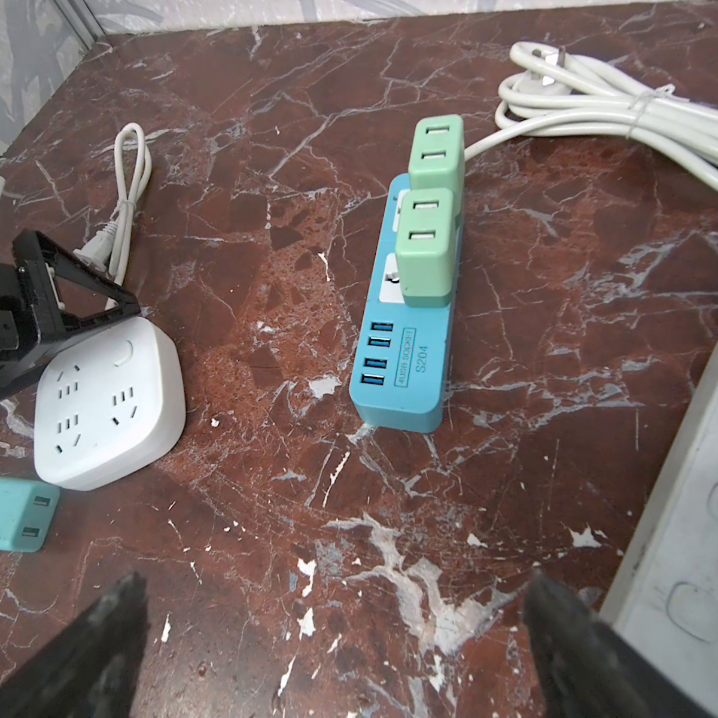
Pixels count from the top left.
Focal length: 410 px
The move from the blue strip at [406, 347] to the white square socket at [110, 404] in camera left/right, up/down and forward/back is 18.7 cm left, 3.4 cm down and 4.2 cm forward.
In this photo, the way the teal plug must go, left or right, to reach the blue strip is right.
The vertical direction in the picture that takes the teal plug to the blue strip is up.
